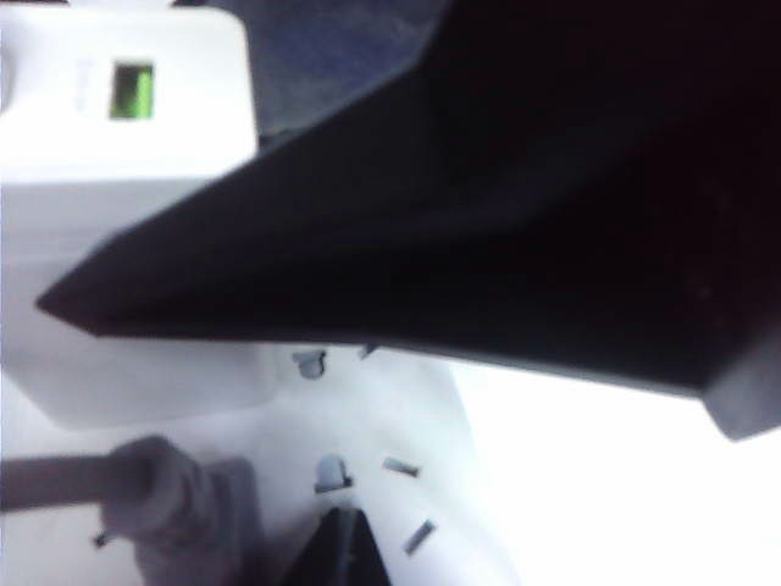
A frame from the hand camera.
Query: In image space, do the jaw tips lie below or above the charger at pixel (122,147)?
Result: The jaw tips appear below the charger at pixel (122,147) in the picture.
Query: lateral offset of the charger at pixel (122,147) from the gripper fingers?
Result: It's 1.8 cm left.
